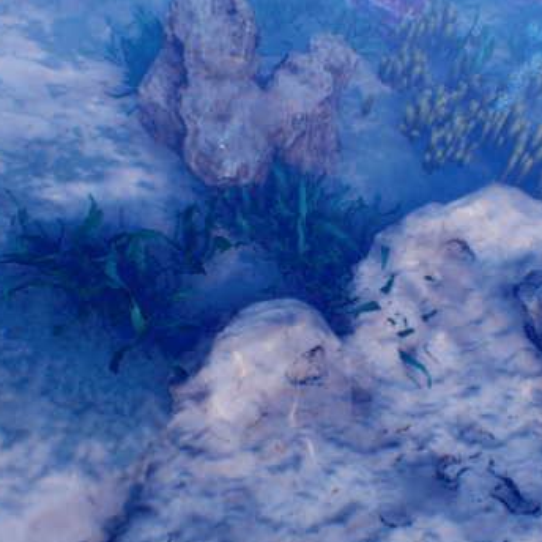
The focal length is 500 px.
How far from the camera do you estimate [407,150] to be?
8.33m

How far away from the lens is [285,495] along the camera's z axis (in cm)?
462

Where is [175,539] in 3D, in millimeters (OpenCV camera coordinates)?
(-787, 2259, 4279)

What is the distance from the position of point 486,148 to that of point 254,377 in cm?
591

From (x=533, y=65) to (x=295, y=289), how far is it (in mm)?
6775

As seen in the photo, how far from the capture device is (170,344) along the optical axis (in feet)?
18.0

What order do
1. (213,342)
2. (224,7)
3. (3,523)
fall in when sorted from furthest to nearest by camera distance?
(224,7) > (213,342) > (3,523)

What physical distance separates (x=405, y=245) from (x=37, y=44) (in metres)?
6.91

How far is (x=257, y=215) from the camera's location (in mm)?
6731

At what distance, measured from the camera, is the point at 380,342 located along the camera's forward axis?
5.90 meters

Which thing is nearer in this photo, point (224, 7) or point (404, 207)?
point (224, 7)

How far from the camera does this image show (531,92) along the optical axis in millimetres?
9251

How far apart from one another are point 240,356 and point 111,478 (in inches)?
61.9

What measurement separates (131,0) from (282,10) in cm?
284

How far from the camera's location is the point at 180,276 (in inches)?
239

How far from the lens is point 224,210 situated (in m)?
6.94

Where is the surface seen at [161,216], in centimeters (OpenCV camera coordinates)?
(-138, -69, 658)

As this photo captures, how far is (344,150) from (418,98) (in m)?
1.95

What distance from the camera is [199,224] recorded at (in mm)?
6667

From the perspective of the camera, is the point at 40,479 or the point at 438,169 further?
the point at 438,169

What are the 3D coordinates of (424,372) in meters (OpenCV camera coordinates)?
(1.77, 1.16, 5.64)

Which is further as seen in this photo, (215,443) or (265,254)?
(265,254)

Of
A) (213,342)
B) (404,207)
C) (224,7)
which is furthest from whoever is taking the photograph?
(404,207)
